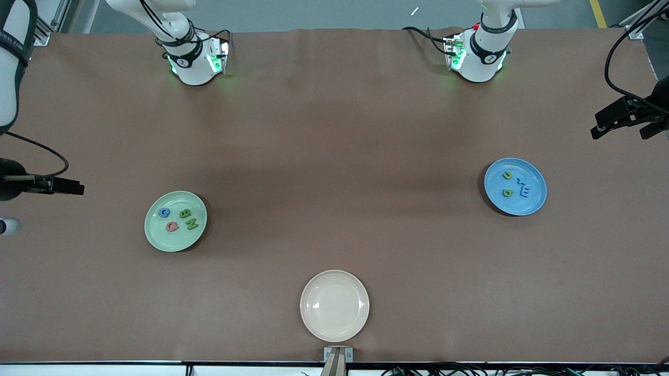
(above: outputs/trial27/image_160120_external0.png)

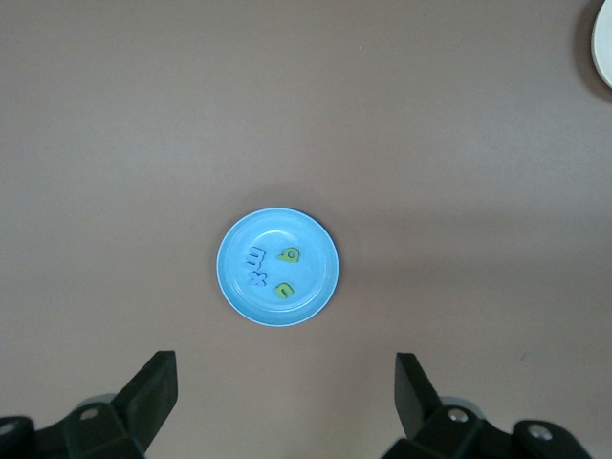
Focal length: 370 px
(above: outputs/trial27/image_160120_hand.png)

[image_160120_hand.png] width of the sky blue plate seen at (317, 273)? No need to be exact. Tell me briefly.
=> 20 cm, roughly.
